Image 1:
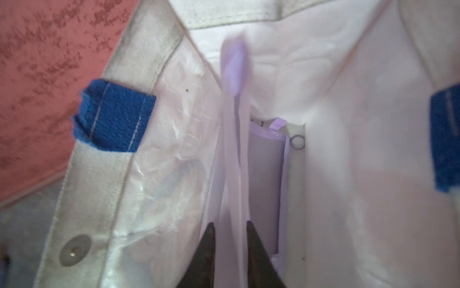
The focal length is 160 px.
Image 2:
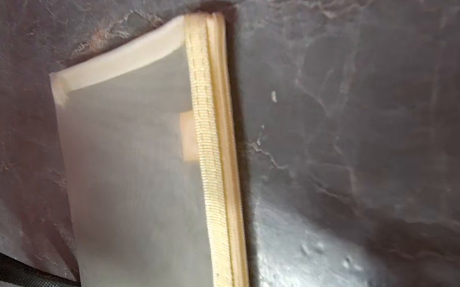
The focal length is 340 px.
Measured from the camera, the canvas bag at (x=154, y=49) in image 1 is 10.3 cm away.
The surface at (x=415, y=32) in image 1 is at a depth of 7.5 cm.
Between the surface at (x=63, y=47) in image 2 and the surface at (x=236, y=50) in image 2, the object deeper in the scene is the surface at (x=63, y=47) in image 2.
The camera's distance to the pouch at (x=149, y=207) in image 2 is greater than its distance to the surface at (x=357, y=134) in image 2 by 5.6 cm.
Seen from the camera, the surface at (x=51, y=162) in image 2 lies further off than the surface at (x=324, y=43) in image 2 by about 10.1 cm.
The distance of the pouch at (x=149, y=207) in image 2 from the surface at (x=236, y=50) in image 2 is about 8.4 cm.
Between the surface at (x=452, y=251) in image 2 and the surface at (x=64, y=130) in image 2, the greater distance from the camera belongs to the surface at (x=64, y=130) in image 2.
